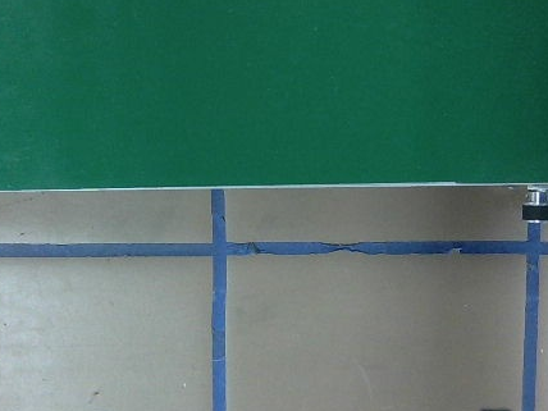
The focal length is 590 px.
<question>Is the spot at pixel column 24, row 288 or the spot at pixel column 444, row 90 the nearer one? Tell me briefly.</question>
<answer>Closer: the spot at pixel column 444, row 90</answer>
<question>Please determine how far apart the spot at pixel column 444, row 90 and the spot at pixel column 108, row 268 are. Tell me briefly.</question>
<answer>Estimated: 27.1 centimetres.</answer>
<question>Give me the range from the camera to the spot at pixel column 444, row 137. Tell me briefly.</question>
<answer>Depth: 37.4 centimetres.</answer>
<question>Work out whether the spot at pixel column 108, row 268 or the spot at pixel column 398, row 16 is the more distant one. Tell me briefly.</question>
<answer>Farther: the spot at pixel column 108, row 268</answer>
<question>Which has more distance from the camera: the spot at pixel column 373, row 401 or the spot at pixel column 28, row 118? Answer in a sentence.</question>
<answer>The spot at pixel column 373, row 401 is farther.</answer>
